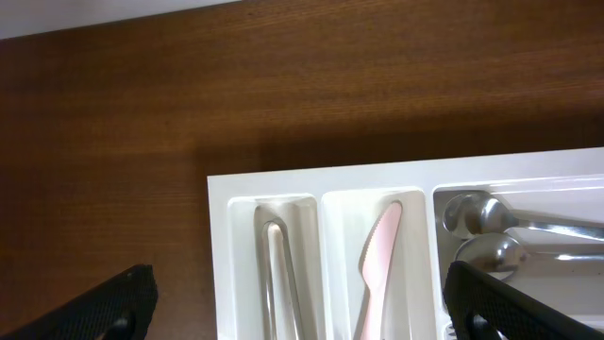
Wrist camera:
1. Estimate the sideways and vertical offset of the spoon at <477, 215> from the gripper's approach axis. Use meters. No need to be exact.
The in-plane displacement from the gripper axis to the spoon at <477, 215> amounts to 0.15 meters right and 0.07 meters down.
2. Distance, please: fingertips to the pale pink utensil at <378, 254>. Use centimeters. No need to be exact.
roughly 20 centimeters
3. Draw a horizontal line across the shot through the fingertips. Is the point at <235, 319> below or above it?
In the shot, the point at <235, 319> is below the fingertips.
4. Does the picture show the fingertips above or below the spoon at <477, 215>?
The fingertips appear below the spoon at <477, 215> in the picture.
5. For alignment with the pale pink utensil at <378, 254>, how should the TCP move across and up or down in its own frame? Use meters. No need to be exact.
It's 0.07 meters right and 0.12 meters down in the gripper's frame.
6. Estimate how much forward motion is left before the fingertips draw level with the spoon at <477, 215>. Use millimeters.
142 millimeters in the pointing direction.
